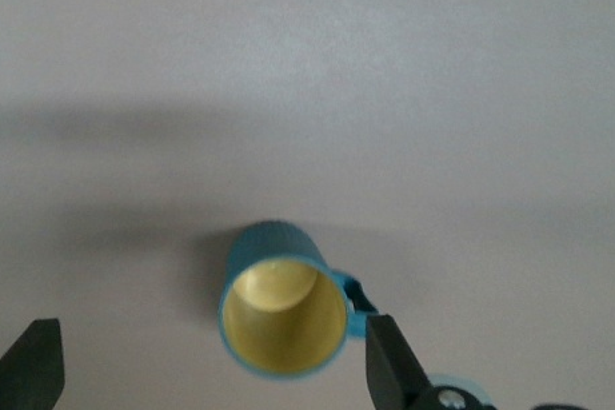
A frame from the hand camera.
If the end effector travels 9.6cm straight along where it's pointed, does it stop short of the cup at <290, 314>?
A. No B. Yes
B
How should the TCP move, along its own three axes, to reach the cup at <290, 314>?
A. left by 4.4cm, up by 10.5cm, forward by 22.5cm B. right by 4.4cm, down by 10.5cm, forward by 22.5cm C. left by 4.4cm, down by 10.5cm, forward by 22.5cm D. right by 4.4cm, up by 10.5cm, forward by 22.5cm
B
